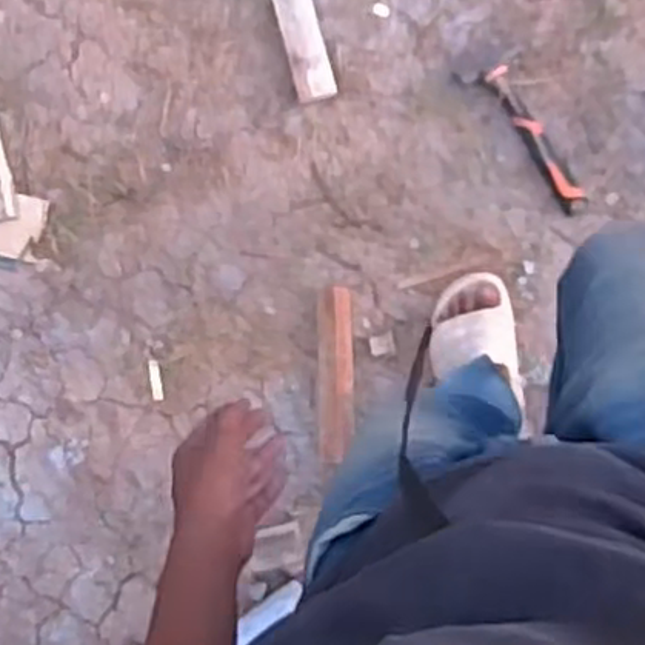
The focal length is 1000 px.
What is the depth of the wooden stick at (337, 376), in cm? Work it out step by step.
Edges: (336, 285), (333, 466)
Physical span ≈ 27.1 cm
Span in the image = √((336 - 333)² + (466 - 285)²) = 181 px
Depth = focal length × physical span / span in the image = 1000 × 27.1 / 181 = 149.7 cm
